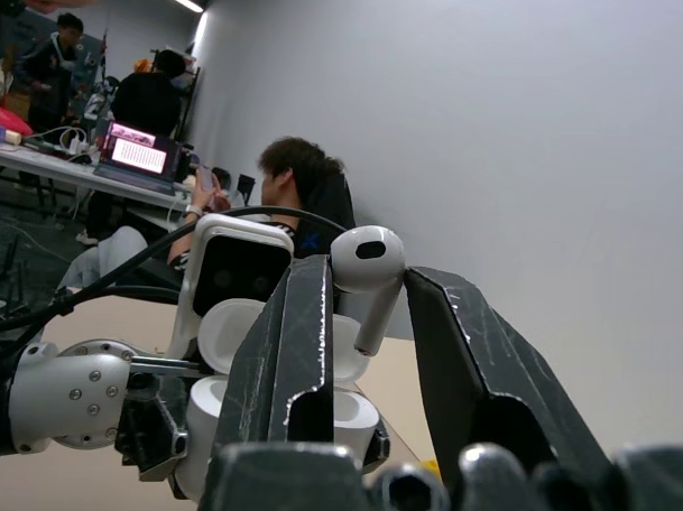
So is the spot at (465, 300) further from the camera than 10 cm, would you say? no
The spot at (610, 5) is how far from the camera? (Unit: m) approx. 0.790 m
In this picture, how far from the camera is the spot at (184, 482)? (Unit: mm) approx. 175 mm
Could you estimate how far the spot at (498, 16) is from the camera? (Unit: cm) approx. 100.8 cm
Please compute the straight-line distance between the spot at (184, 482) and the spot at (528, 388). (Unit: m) approx. 0.161 m
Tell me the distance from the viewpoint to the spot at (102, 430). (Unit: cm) approx. 23.3 cm
